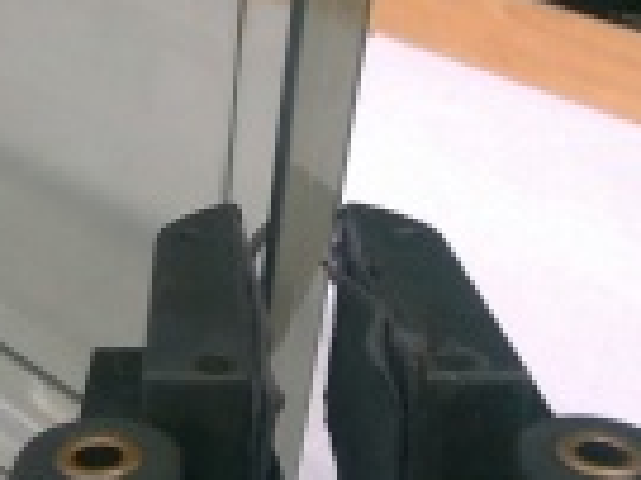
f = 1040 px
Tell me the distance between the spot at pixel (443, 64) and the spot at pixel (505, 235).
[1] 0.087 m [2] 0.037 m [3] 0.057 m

1

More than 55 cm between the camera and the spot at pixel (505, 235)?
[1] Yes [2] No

2

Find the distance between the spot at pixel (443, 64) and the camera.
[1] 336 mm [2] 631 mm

1

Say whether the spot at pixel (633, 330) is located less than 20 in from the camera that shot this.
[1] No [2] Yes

2

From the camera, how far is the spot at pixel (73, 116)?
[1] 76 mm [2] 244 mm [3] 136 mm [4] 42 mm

3

